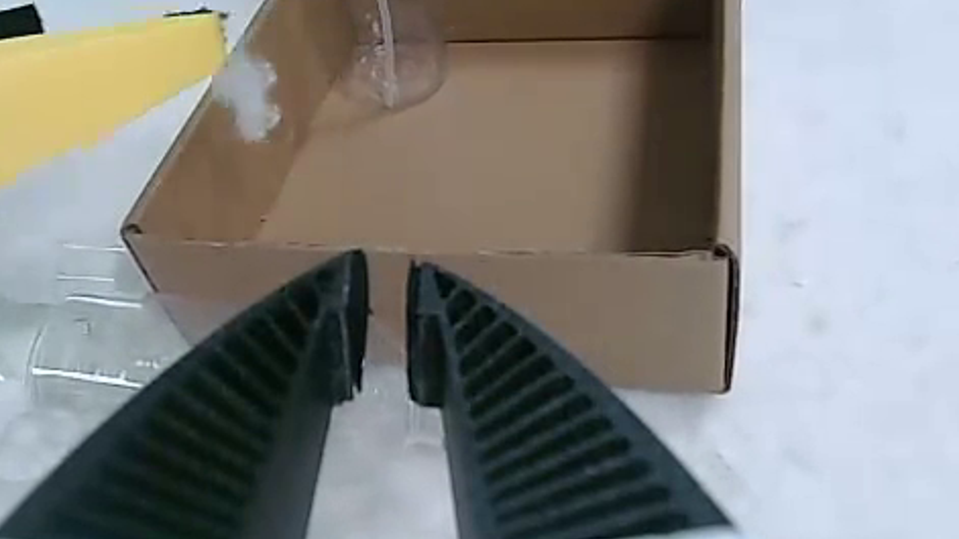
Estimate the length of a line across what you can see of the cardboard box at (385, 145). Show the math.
Physical size ≈ 16.9 cm
Endpoints: (175, 143), (737, 151)
Apparent size = √((737 − 175)² + (151 − 143)²) = 562 px
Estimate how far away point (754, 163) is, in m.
0.322
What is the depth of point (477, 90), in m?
0.378
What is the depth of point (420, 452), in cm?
23.9
